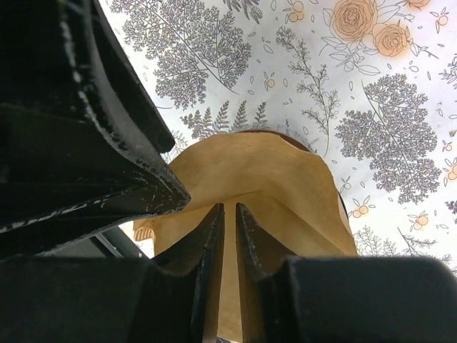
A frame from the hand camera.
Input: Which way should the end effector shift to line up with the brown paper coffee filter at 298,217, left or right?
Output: Right
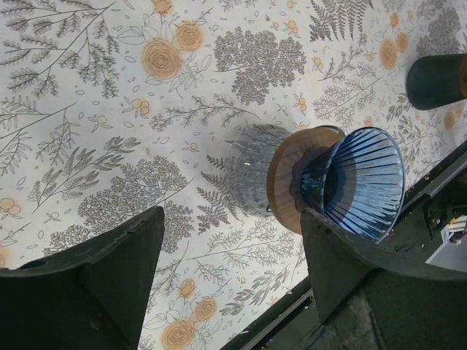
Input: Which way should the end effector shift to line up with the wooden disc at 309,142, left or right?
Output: Right
